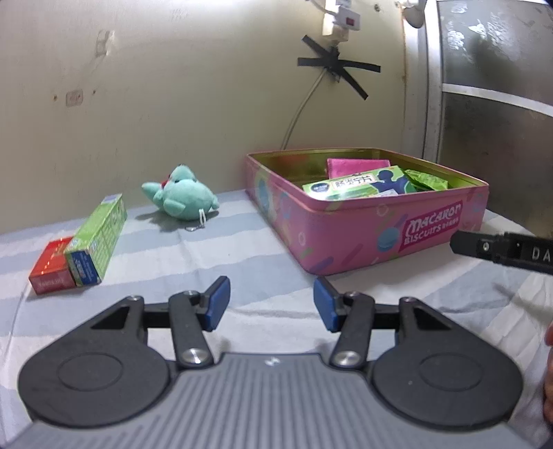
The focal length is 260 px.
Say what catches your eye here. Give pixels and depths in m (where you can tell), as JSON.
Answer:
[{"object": "magenta packet", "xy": [357, 166]}, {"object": "blue-and-white striped cloth", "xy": [207, 262], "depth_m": 0.249}, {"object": "pink tin", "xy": [366, 235], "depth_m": 0.220}, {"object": "green-and-white box", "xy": [352, 185], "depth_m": 0.274}, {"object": "teal plush toy", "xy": [183, 193], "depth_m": 0.321}]

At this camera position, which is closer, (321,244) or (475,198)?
(321,244)

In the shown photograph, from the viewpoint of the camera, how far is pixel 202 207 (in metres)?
0.333

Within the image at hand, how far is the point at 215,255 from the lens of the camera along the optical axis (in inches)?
10.23

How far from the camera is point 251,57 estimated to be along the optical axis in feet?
1.291

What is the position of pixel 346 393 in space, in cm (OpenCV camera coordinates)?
(1.8, 4.0, 5.0)

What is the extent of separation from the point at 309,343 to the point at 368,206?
0.398 feet

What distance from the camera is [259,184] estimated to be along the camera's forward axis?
361 mm

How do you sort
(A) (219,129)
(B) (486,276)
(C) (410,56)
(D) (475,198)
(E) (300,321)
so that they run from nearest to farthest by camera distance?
1. (E) (300,321)
2. (B) (486,276)
3. (D) (475,198)
4. (A) (219,129)
5. (C) (410,56)

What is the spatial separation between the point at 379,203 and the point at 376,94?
457 mm

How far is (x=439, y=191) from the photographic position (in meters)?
0.228

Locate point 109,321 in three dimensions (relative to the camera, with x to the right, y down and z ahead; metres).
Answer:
(-0.059, 0.036, 0.076)

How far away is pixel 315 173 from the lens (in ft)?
1.693

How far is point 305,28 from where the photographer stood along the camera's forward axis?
400 millimetres

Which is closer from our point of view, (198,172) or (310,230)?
(310,230)

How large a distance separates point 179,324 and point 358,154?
0.524 m

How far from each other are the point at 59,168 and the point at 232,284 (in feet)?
1.247

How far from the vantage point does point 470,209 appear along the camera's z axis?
0.262 metres
